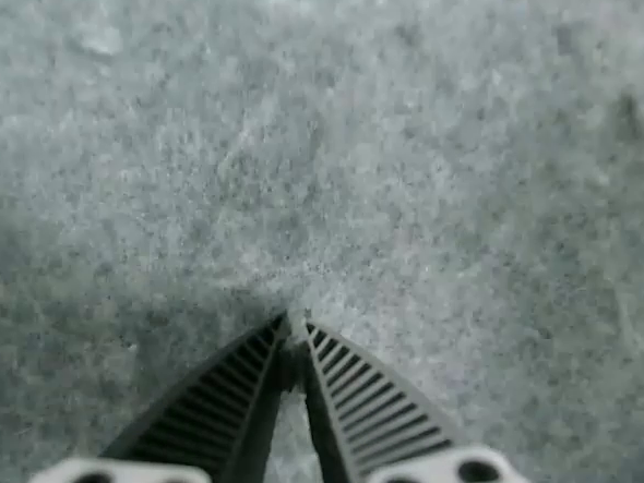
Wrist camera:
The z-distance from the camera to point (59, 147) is 15.8 centimetres.
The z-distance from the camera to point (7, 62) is 16.2 centimetres.
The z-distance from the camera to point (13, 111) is 16.0 centimetres.
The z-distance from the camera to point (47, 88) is 16.1 centimetres.
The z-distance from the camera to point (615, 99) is 16.2 centimetres.
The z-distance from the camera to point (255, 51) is 16.4 centimetres.
